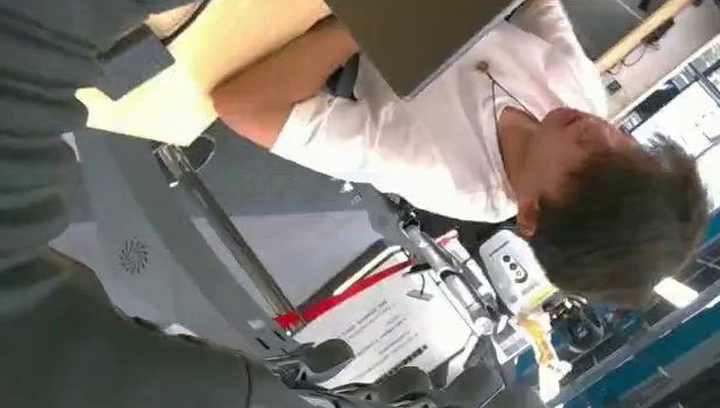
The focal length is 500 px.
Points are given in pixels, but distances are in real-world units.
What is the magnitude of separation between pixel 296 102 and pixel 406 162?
154mm

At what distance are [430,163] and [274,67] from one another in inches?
8.77

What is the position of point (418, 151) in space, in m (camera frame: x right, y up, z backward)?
(0.076, 0.066, -0.638)

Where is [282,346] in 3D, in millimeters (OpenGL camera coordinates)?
(-246, -459, -1636)

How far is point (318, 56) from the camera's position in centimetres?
61.6

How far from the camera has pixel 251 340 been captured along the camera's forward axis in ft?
5.132

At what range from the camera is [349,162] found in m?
0.640

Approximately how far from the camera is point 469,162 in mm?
640

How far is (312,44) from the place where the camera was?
0.614 metres

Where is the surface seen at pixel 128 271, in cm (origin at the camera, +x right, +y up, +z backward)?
(-73.1, -21.5, -166.4)

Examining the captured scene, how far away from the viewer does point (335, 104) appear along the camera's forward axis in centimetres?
62.8

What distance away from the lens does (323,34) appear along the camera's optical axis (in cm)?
61.6

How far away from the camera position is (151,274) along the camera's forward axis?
1.634 meters

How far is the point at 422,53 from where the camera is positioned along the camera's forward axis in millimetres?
265
